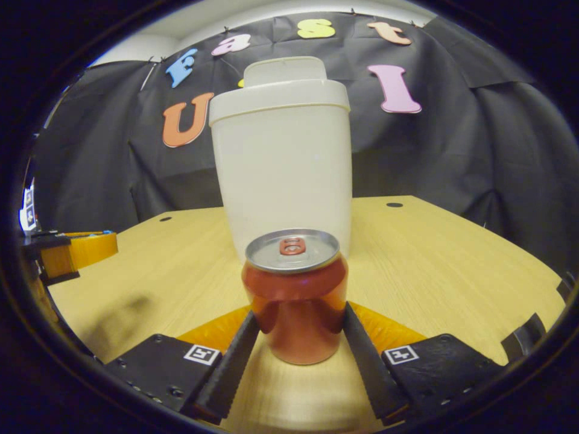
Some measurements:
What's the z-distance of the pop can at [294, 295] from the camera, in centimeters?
Estimated at 9.1 cm.
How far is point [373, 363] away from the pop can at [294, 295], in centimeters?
About 5.8 cm, straight-line.
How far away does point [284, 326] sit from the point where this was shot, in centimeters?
Somewhere near 9.8 cm.
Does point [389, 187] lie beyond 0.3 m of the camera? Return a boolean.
true
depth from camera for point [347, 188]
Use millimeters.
255 mm.
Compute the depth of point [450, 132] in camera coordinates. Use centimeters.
49.1 cm or so.
